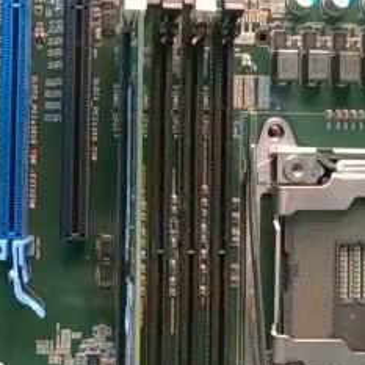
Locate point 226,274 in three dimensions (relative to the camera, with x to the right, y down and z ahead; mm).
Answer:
(14, 31, 210)

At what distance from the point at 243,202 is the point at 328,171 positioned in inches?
1.19

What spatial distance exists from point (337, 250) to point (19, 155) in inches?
4.34

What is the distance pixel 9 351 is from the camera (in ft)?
0.662

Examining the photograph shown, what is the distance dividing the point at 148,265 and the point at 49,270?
33mm

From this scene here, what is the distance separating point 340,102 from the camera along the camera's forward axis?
220 millimetres

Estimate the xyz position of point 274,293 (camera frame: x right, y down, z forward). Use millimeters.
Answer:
(30, 37, 213)

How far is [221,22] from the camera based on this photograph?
0.664ft

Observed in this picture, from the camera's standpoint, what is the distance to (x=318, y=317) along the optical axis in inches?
8.47

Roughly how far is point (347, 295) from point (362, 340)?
16 millimetres

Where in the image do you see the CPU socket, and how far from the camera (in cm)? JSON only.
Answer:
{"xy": [364, 262], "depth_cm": 22.0}

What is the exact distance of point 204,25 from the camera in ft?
0.652

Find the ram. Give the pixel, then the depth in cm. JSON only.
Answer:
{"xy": [132, 207], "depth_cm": 19.1}

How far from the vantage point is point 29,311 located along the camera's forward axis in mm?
203

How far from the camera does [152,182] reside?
8.17 inches

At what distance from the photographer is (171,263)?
208 millimetres
